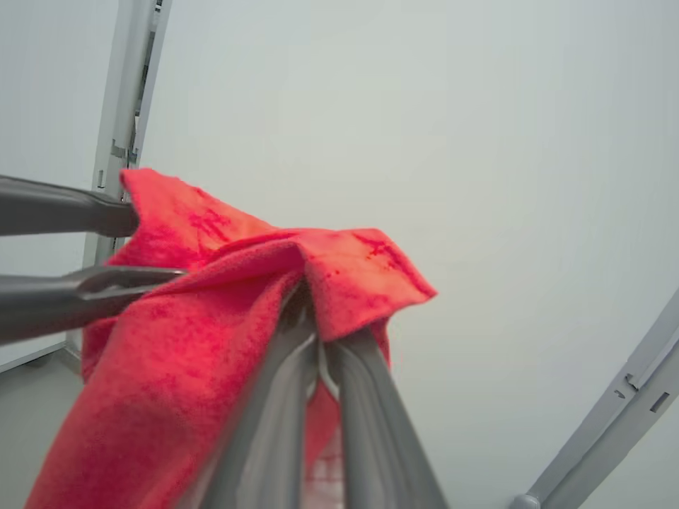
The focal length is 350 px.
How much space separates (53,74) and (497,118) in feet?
2.275

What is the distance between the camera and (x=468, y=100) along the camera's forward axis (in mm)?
539

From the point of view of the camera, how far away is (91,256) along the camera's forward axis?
0.705 metres

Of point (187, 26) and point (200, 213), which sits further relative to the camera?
point (187, 26)

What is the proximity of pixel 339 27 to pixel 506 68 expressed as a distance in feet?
0.854

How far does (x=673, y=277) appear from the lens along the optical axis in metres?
0.499

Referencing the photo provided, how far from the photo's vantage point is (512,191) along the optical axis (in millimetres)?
544

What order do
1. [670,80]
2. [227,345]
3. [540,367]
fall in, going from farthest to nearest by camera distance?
[540,367] → [670,80] → [227,345]

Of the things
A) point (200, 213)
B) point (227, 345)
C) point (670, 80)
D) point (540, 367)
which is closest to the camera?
point (227, 345)

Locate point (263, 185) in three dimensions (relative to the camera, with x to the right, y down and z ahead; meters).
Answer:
(-0.148, -0.134, 0.674)

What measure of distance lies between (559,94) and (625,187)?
0.157 meters

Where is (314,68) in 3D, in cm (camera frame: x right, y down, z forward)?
(-4.3, -31.1, 59.8)

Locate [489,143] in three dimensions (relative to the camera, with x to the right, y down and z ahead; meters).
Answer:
(0.222, -0.164, 0.541)

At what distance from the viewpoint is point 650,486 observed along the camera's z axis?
1.749ft

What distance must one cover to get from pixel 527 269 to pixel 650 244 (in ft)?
0.511

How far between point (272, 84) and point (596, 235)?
0.572 metres

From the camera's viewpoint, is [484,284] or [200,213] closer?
[200,213]

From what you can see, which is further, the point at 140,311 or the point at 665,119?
the point at 665,119

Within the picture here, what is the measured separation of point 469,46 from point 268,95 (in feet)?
1.094

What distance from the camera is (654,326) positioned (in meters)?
0.513

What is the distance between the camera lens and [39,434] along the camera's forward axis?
587 mm

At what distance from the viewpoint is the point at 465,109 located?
54.2 cm

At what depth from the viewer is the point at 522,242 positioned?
0.551 m
